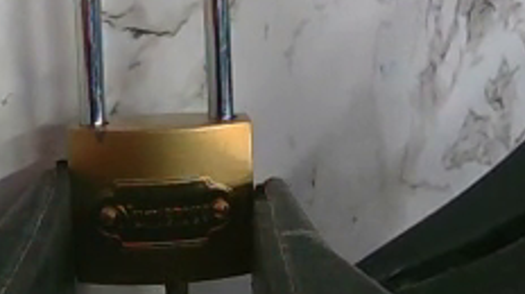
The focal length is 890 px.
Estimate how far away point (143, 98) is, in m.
0.17
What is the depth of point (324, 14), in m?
0.22
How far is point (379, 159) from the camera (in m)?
0.25
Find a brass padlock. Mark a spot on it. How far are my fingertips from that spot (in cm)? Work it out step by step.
Where the fingertips would meet: at (167, 201), depth: about 14.9 cm
Brass padlock: at (161, 182), depth: about 14.0 cm
Forward = object depth - fingertip depth = 14.0 - 14.9 = -0.9 cm
Right of the fingertips: about 0.0 cm
Down from the fingertips: about -0.4 cm
Total distance = sqrt(forward^2 + right^2 + down^2) = sqrt((-0.9)^2 + 0.0^2 + (-0.4)^2) = 1.0 cm
